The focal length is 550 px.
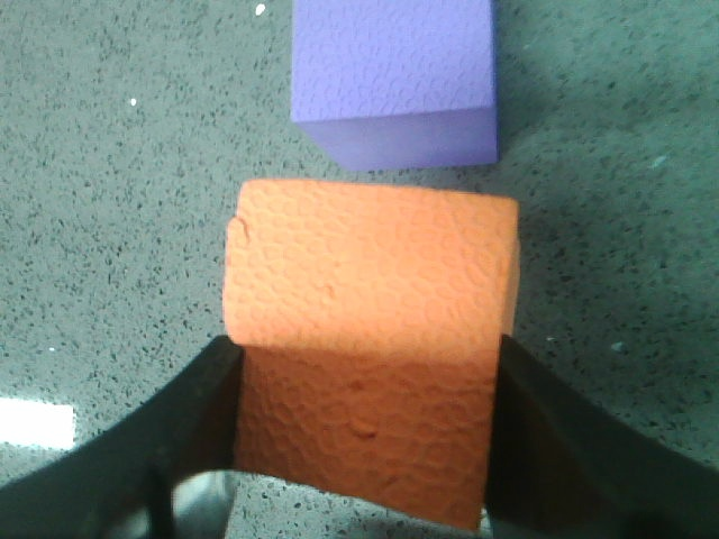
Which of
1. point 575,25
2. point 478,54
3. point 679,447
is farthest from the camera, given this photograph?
point 575,25

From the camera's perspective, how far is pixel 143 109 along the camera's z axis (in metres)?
0.256

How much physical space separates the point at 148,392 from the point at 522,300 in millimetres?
158

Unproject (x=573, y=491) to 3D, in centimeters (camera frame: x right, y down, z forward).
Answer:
(2.8, 3.2, 7.2)

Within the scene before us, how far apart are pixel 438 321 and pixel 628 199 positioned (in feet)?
0.419

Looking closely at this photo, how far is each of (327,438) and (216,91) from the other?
189 millimetres

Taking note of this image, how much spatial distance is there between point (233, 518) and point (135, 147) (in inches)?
6.49

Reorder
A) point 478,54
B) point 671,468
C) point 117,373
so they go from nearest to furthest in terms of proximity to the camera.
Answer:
1. point 671,468
2. point 478,54
3. point 117,373

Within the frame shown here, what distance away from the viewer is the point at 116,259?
24.9 centimetres

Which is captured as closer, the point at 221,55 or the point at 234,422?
the point at 234,422

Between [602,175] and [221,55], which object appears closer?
[602,175]

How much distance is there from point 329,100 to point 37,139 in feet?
0.594

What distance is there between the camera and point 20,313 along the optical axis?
0.259 metres

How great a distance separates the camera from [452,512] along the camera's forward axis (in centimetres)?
9.4

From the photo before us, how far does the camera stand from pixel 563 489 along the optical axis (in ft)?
0.247

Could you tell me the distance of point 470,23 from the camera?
0.156 meters

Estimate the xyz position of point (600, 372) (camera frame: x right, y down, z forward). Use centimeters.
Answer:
(8.2, 4.4, 19.0)

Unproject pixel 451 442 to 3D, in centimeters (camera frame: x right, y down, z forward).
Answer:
(1.6, 3.5, 9.6)

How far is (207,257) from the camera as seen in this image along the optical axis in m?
0.237

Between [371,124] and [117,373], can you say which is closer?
[371,124]

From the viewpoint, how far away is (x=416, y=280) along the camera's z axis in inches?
4.02

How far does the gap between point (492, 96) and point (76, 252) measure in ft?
0.658

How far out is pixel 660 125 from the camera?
0.642ft
